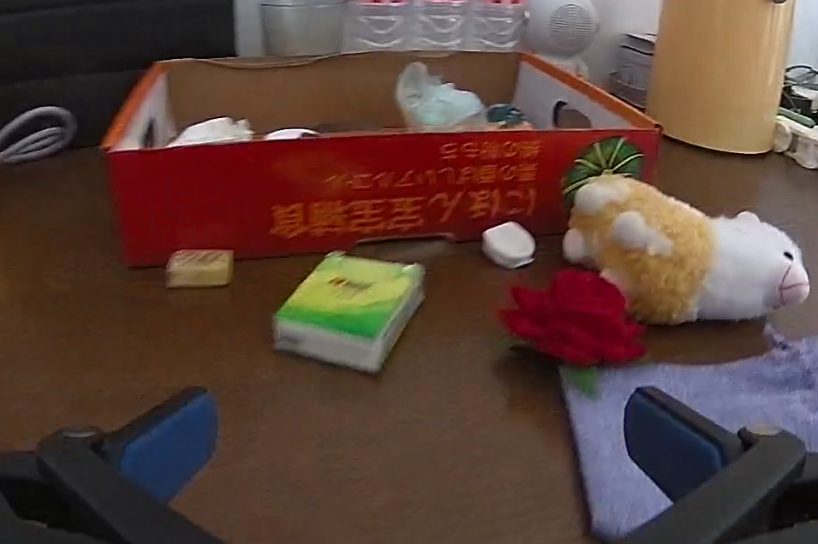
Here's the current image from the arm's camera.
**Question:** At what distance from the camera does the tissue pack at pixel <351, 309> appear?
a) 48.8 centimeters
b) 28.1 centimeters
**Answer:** b)

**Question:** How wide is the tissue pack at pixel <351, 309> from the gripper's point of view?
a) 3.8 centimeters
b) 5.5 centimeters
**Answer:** b)

